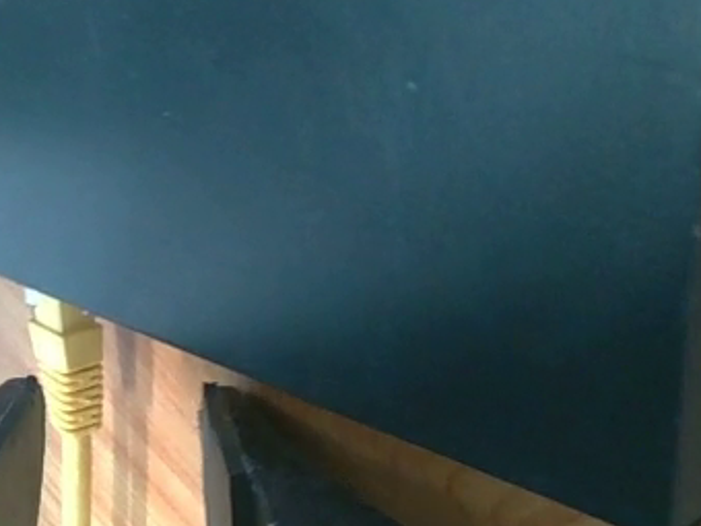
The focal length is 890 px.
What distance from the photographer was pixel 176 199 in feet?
0.34

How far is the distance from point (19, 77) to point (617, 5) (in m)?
0.09

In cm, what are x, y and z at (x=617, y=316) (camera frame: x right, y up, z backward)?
(1.8, -0.4, -6.8)

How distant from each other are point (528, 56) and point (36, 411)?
97 millimetres

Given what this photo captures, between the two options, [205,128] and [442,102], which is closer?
[442,102]

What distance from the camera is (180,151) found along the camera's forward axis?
10.0cm

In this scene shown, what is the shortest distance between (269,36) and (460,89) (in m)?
0.02

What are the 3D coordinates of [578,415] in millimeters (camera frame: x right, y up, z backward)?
(17, -12, -72)

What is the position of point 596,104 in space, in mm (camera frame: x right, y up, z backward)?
(16, 11, -65)

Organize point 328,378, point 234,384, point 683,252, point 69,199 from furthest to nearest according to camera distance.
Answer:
point 234,384 > point 69,199 > point 328,378 > point 683,252

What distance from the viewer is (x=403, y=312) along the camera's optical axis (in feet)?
0.27

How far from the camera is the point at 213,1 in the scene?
9.0 centimetres

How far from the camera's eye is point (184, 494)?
0.549ft

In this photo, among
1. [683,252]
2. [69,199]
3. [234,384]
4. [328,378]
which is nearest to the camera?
[683,252]

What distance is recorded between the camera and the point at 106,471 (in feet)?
0.62

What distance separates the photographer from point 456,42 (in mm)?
71

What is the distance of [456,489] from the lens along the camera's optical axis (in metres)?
0.12

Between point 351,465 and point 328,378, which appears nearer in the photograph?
point 328,378

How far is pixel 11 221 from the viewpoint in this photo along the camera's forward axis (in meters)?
0.14

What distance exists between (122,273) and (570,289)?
65 mm

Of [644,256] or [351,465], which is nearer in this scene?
[644,256]

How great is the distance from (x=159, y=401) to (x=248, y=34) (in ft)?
0.32

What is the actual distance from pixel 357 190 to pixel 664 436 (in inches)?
1.25
